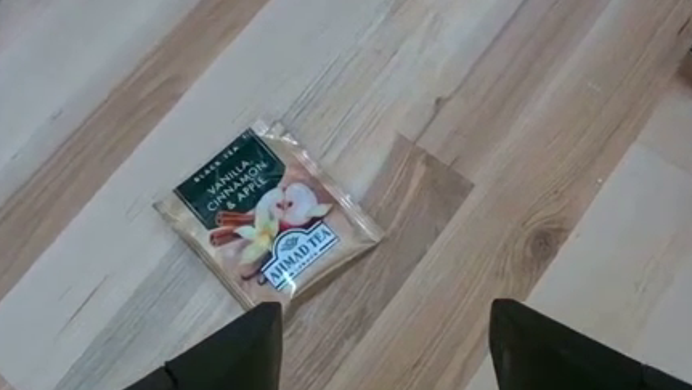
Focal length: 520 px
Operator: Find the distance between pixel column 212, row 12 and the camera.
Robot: ~255 millimetres
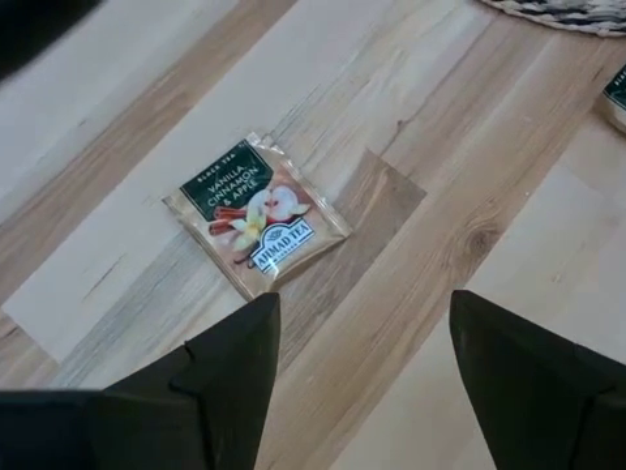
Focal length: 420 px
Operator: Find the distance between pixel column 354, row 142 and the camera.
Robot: ~230 millimetres
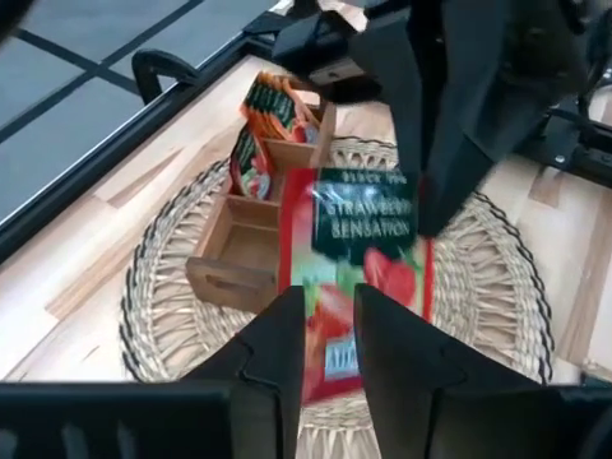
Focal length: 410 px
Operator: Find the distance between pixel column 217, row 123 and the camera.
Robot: ~501 millimetres
